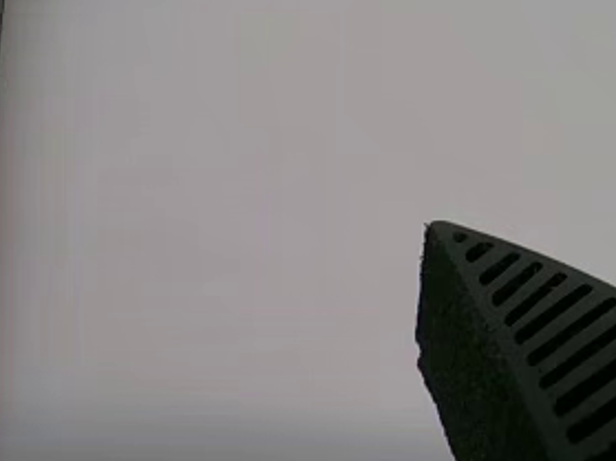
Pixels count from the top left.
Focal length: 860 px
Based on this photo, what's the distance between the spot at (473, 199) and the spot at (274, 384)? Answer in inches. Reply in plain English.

7.4 in or so.

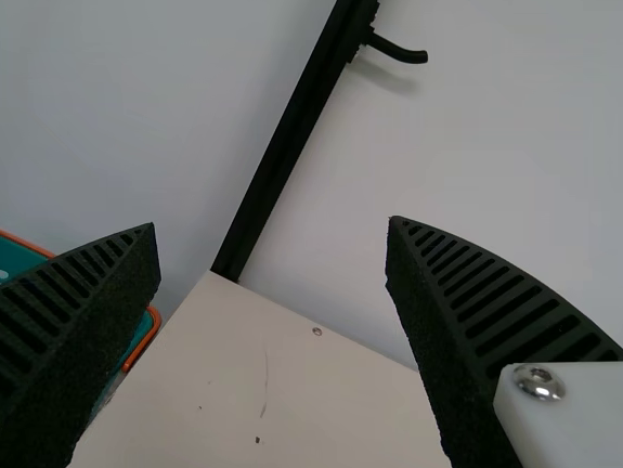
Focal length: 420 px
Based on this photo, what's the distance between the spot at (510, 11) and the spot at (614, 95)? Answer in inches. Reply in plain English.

7.0 in or so.

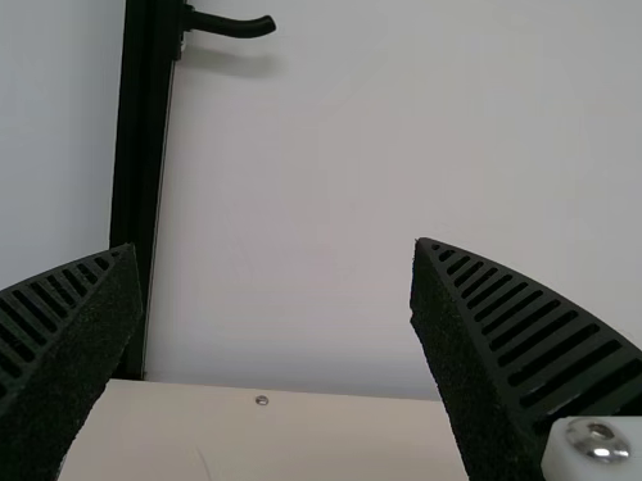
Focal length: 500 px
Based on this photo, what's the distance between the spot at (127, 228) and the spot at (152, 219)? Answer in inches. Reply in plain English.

1.0 in or so.

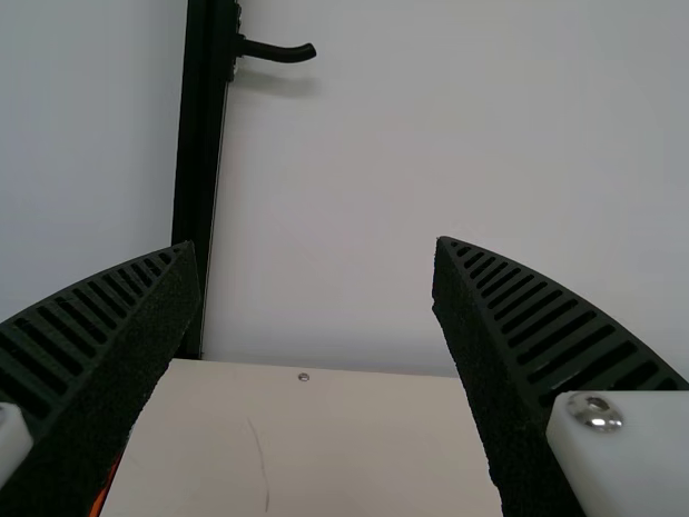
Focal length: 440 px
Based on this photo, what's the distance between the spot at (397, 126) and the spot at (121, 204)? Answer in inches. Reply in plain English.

14.0 in or so.

